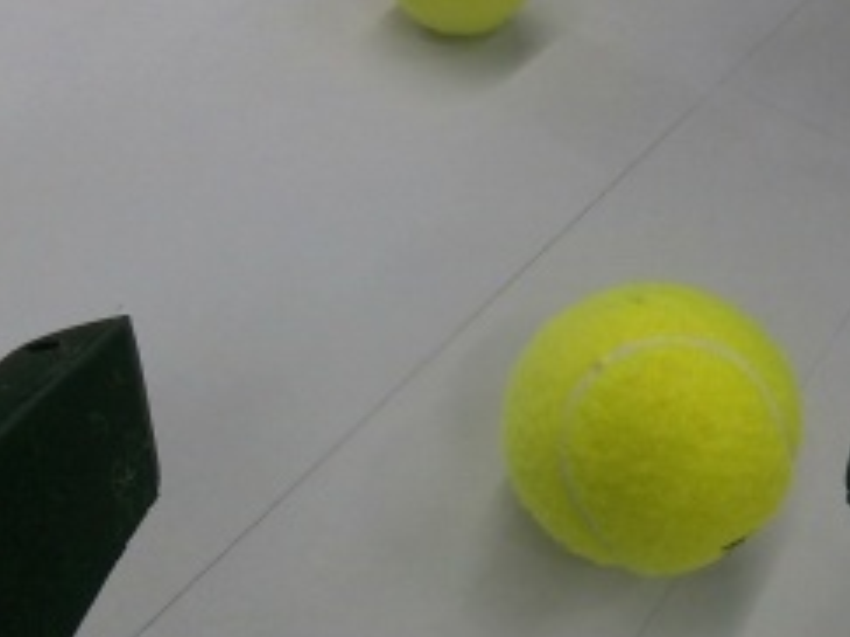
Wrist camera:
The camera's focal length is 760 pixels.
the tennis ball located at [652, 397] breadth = 61 millimeters
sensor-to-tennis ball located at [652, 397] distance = 147 millimeters
